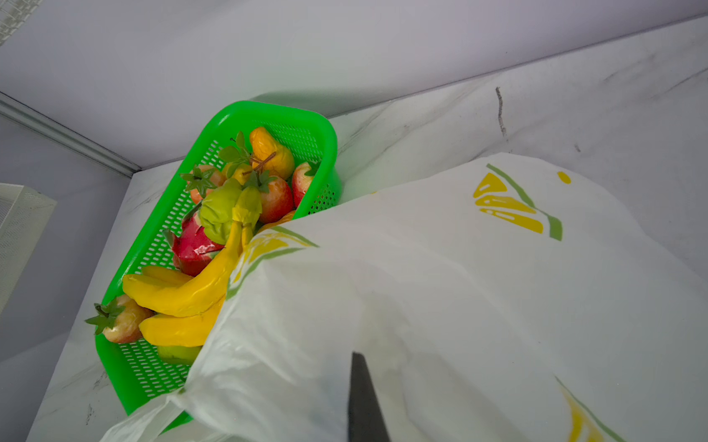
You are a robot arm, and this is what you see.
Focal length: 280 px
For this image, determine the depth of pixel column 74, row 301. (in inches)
23.7 in

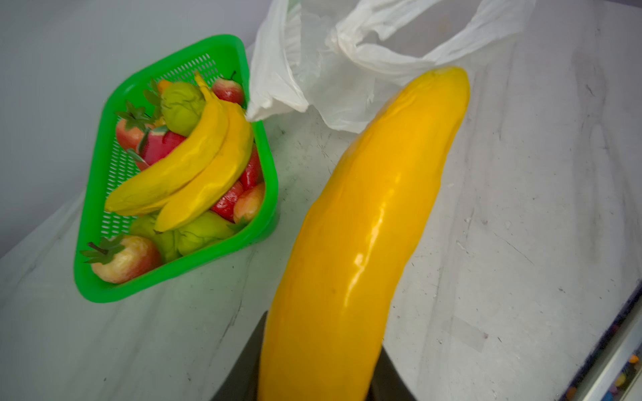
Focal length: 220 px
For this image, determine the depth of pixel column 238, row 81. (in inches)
16.6 in

